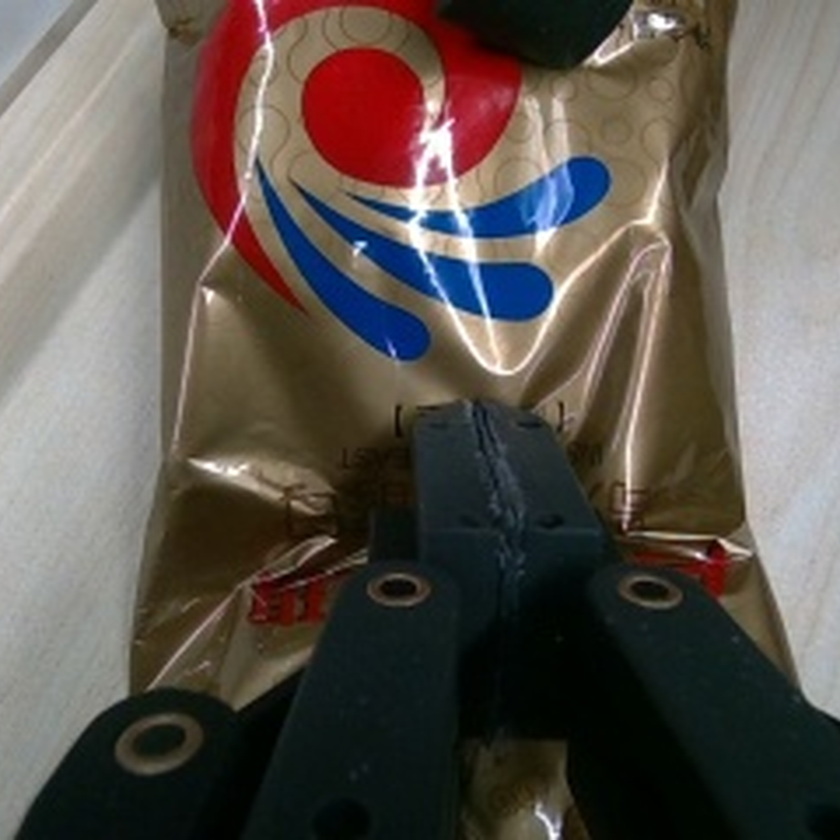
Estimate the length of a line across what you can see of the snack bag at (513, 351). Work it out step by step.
Physical size ≈ 7.2 cm
Edges: (166, 351), (729, 351)
Size in pixels = 729 - 166 = 563 px
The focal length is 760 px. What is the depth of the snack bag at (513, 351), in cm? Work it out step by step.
Distance = focal length * physical size / size in pixels = 760 * 7.2 / 563 = 9.7 cm
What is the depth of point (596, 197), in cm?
9.3
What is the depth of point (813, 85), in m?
0.149
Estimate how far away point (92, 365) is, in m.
0.120
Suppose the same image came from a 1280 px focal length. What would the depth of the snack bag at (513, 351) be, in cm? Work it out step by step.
Distance = focal length * physical size / size in pixels = 1280 * 7.2 / 563 = 16.4 cm
